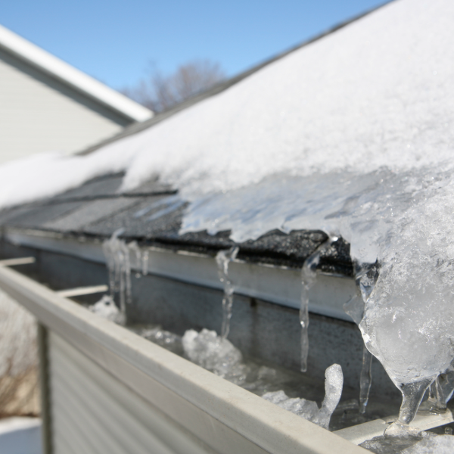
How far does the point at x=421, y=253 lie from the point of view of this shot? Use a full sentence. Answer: As far as I can tell, the point at x=421, y=253 is 44.2 cm from the camera.
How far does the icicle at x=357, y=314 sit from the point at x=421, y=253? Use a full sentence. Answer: The segment joining the point at x=421, y=253 and the icicle at x=357, y=314 has a length of 6.7 cm.
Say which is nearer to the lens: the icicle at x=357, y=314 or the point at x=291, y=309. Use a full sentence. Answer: Checking the icicle at x=357, y=314 against the point at x=291, y=309, the one with less depth is the icicle at x=357, y=314.
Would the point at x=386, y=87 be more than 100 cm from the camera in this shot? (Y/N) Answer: N
